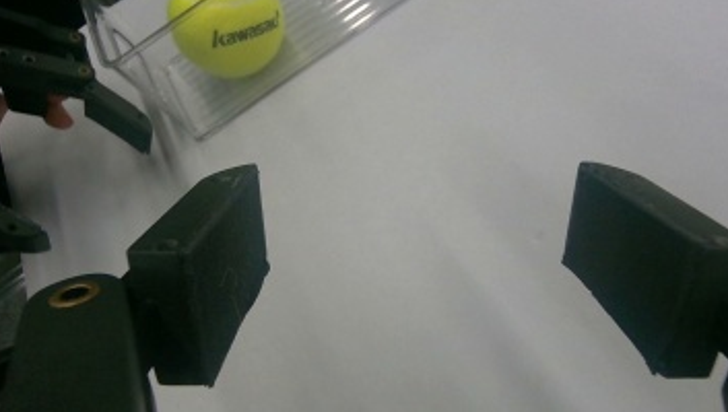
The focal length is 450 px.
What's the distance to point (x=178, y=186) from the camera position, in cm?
Its depth is about 28.2 cm.
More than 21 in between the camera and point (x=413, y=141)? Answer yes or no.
No
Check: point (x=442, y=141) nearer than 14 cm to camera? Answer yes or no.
No
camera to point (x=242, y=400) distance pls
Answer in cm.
The camera is 20.4 cm from point (x=242, y=400).
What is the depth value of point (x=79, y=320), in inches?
Roughly 2.6 in from the viewpoint.
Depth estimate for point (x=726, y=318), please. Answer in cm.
Roughly 6.8 cm from the viewpoint.
